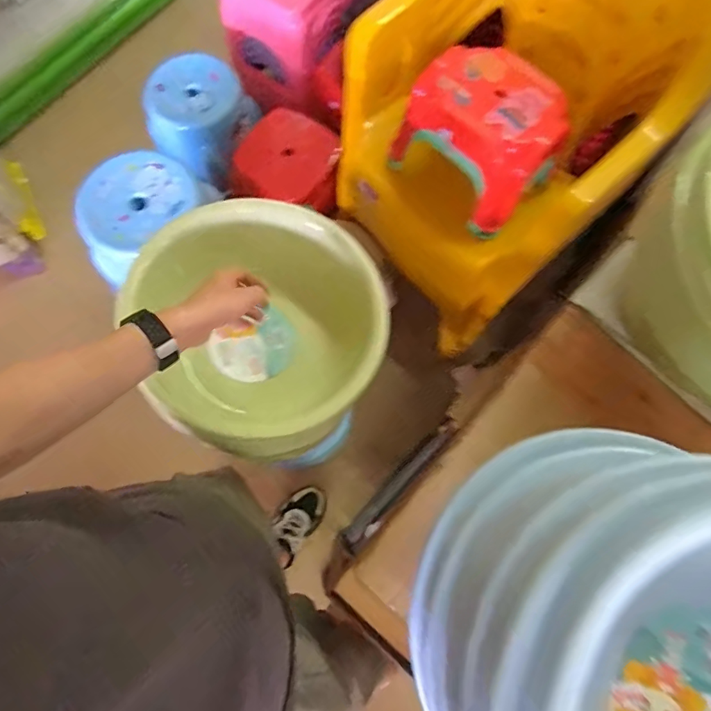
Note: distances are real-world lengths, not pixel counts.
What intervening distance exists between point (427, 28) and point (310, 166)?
1.424 ft

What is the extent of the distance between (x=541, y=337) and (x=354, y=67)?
1.951 feet

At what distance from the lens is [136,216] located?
3.161ft

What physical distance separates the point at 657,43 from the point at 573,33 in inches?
5.71

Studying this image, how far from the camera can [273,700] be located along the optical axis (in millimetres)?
479

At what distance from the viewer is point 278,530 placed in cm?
126.0

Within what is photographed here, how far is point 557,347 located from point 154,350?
55.3 centimetres

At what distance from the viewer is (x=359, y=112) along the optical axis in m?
0.980

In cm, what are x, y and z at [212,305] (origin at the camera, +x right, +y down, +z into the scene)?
(-15.9, -5.5, 53.1)

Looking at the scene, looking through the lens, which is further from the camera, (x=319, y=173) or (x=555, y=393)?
(x=319, y=173)

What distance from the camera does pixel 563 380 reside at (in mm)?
703

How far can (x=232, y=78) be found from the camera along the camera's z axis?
123.2 cm

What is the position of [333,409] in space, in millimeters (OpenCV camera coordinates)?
(-29, 71, 634)

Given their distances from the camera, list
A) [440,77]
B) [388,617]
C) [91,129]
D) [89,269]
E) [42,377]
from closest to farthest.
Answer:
1. [42,377]
2. [388,617]
3. [440,77]
4. [89,269]
5. [91,129]

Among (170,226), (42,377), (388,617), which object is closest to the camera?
(42,377)

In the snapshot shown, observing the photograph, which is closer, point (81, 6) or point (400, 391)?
point (400, 391)

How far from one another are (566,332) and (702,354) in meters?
0.185

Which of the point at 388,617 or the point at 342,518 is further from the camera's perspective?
the point at 342,518

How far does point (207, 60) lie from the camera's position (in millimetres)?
1238

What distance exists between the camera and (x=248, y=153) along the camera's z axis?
4.062 ft

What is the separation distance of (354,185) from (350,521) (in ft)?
2.903

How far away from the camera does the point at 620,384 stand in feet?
2.283

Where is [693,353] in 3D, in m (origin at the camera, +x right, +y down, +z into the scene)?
(0.487, -0.002, 0.688)
